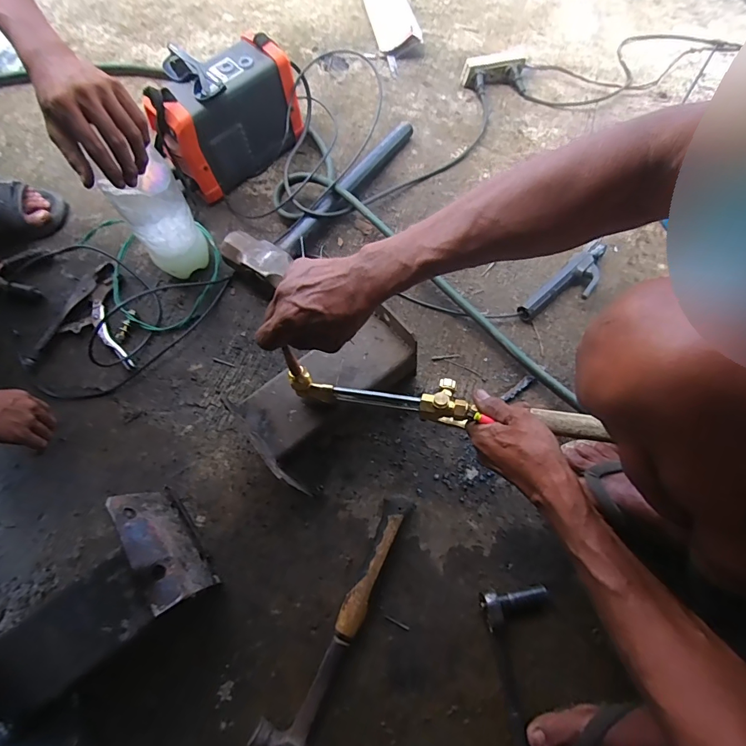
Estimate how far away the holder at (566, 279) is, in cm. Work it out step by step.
Opposite edges: (524, 322), (606, 246)
True span ≈ 17.9 cm
Apparent span = √((606 − 524)² + (322 − 246)²) = 112 px
Focal length ≈ 410 px
Distance = focal length × true span ÷ apparent span = 410 × 17.9 ÷ 112 = 65.5 cm
